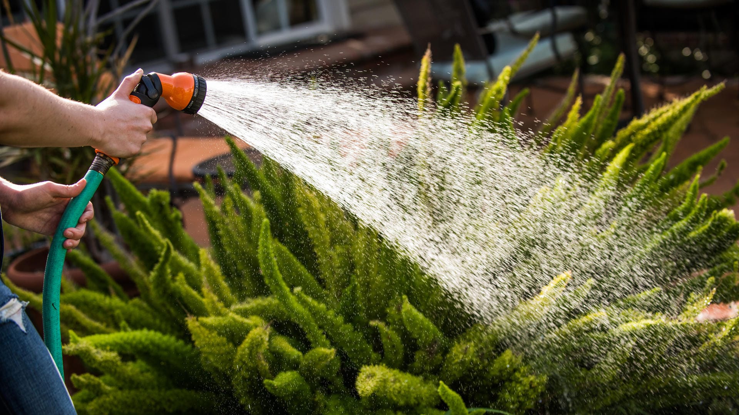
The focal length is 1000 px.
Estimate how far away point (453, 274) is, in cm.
128.7
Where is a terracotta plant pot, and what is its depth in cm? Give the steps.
Location: (37, 265)
Edges: (7, 269), (127, 275)
Size in pixels = sqrt((127 - 7)**2 + (275 - 269)**2) = 120 px
True size ~ 20.9 cm
Depth = focal length * true size / size in pixels = 1000 * 20.9 / 120 = 174.2 cm
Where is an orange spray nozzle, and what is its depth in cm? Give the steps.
Location: (171, 91)
Edges: (134, 89), (204, 92)
Size in pixels = sqrt((204 - 134)**2 + (92 - 89)**2) = 70 px
True size ~ 8.2 cm
Depth = focal length * true size / size in pixels = 1000 * 8.2 / 70 = 117.1 cm
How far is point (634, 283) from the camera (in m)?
1.326
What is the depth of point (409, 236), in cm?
130.3
